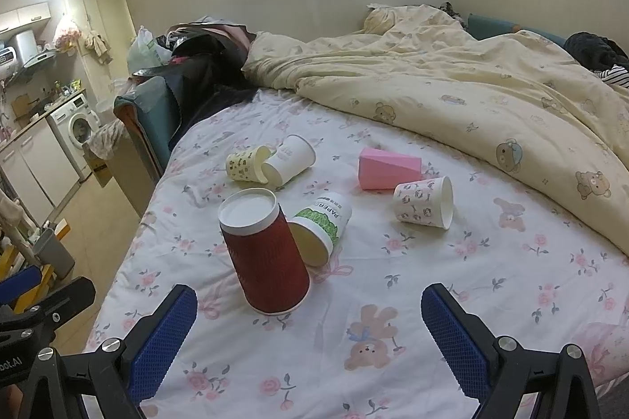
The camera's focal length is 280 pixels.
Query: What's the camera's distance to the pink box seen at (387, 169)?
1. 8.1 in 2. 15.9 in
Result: 2
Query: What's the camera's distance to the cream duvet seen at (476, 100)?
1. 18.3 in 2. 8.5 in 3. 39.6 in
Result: 1
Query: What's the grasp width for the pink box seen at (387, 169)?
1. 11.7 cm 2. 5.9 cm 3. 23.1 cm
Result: 2
